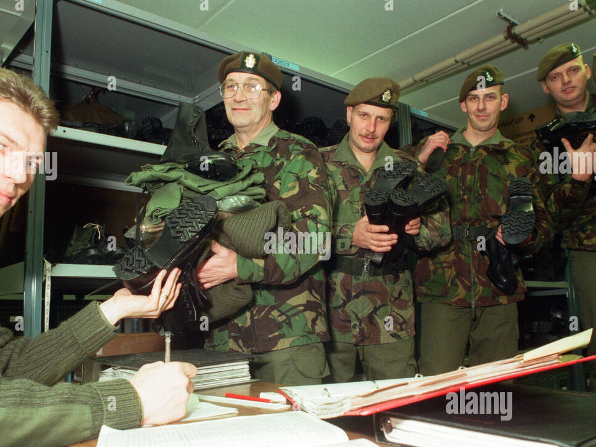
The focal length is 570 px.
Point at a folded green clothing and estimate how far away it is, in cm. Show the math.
Pixel: (191, 185)
Edges: (127, 183), (263, 183)
Size in the image = 263 − 127 = 136 px
True size ≈ 34.4 cm
Depth = focal length × true size ÷ size in the image = 570 × 34.4 ÷ 136 = 144.2 cm
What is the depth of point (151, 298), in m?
1.187
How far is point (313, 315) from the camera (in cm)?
184.9
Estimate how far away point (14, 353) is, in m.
1.166
